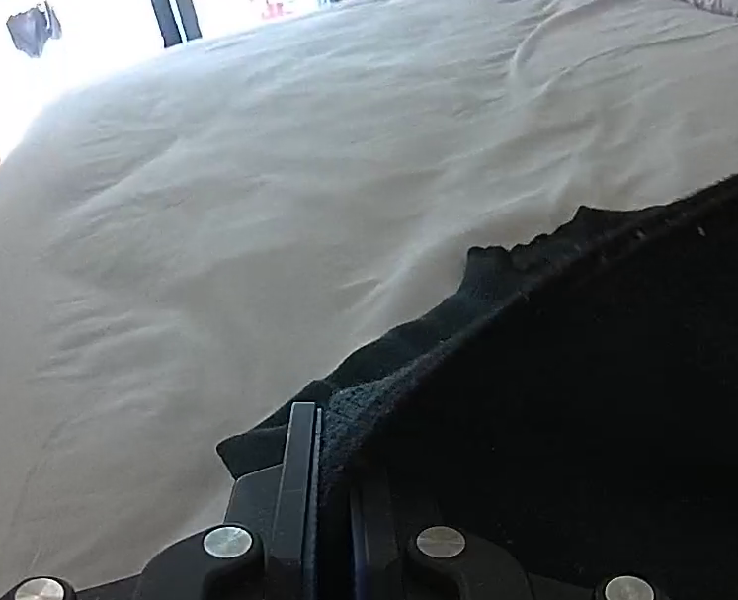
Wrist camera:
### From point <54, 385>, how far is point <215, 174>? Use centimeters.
31.6 centimeters.

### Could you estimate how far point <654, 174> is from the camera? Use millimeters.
476 millimeters.

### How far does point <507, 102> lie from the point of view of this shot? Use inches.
25.4 inches.

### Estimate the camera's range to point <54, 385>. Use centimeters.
37.5 centimeters.

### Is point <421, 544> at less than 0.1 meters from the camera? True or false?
True.

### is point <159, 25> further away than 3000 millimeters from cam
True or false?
False.

